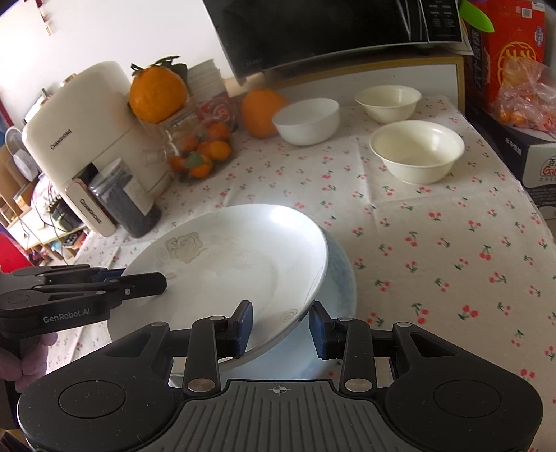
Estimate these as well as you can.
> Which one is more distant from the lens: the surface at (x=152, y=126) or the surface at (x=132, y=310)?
The surface at (x=152, y=126)
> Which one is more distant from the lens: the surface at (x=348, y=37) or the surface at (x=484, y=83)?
The surface at (x=484, y=83)
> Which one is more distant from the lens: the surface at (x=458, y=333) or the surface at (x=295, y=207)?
The surface at (x=295, y=207)
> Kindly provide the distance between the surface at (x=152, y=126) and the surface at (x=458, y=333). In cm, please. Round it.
Around 52 centimeters
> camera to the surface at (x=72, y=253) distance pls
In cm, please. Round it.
Around 112 centimeters
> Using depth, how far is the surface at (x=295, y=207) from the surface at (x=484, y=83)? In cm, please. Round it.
Around 65 centimeters
